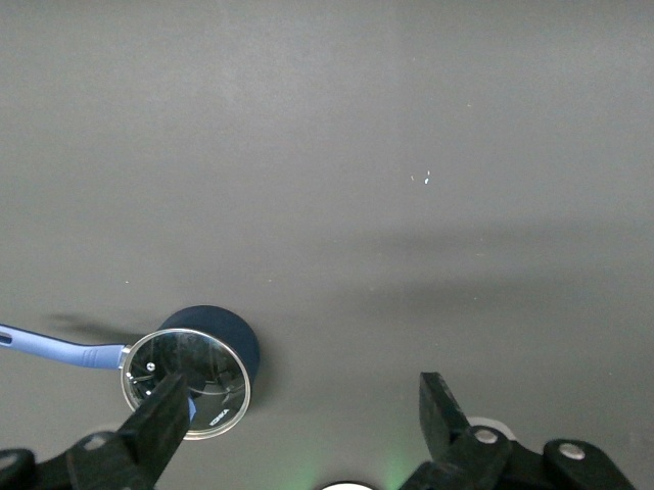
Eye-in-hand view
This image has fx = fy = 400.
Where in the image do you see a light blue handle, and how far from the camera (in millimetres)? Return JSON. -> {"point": [62, 351], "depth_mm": 504}
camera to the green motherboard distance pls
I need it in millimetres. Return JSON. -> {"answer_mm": null}
